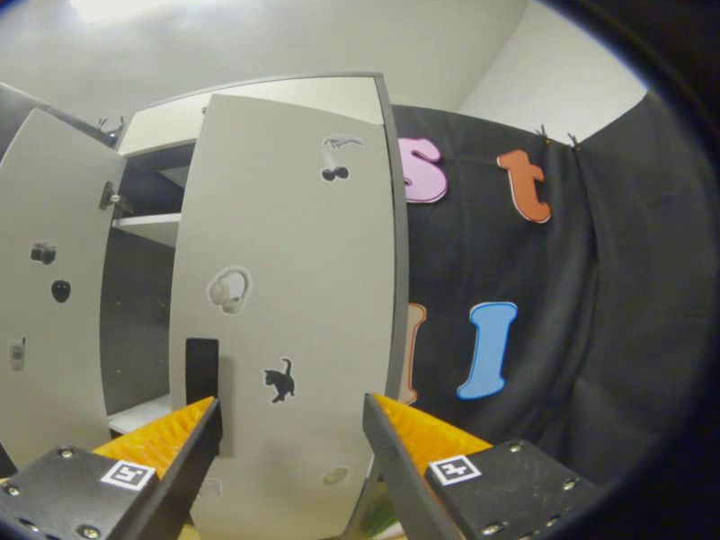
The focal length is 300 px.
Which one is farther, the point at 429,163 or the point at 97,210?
the point at 429,163

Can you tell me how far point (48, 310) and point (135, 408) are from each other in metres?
0.356

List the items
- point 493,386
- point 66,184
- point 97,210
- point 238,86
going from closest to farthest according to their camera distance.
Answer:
point 66,184, point 97,210, point 238,86, point 493,386

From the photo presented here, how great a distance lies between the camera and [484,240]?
750 millimetres

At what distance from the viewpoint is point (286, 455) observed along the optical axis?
27.9 cm

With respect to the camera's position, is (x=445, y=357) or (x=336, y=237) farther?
(x=445, y=357)

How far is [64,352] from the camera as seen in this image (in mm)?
246

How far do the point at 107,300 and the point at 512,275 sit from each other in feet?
3.184

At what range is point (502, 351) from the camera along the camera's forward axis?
0.725 m

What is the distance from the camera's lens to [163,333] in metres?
0.564

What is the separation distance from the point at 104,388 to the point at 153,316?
0.233 m

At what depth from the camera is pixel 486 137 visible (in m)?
0.798

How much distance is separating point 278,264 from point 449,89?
2417mm

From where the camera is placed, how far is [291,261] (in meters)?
0.305

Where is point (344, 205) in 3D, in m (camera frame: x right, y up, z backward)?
(-0.016, 0.088, -0.340)

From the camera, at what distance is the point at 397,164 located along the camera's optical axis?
1.271 ft

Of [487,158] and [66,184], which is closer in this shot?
[66,184]

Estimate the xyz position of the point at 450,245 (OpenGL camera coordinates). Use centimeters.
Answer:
(24.6, 7.3, -74.4)

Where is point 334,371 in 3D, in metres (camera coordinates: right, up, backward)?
(-0.025, -0.133, -0.313)

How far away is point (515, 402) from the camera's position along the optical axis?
715 millimetres

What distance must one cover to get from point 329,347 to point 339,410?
0.305 ft

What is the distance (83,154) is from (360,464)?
69.2 centimetres

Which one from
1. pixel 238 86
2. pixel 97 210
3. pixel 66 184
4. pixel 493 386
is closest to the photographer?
pixel 66 184
